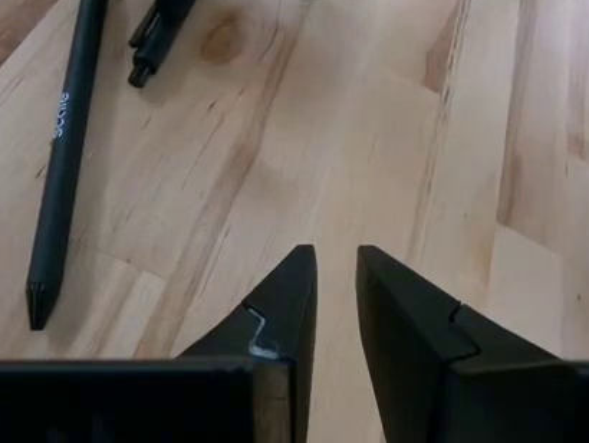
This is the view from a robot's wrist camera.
<question>lateral delta fingertips to the dark pen seen at (55, 220)
Give it in m. Use signs: + is right.</question>
<answer>-0.091</answer>
<question>Determine the axial distance between the fingertips and the dark pen seen at (55, 220). Give it in m.</question>
<answer>0.042</answer>
